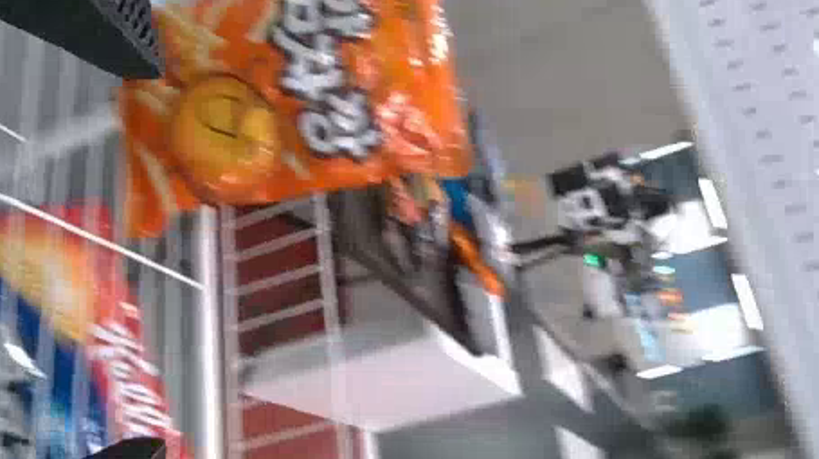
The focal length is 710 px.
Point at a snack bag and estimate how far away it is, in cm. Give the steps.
Location: (308, 83)
Endpoints: (125, 124), (451, 61)
Size in pixels = √((451 - 125)² + (124 - 61)²) = 332 px
Real size ≈ 21.3 cm
Distance from the camera = focal length · real size / size in pixels = 710 · 21.3 / 332 = 45.6 cm
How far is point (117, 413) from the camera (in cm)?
41.1
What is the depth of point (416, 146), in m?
0.454
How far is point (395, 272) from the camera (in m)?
1.311
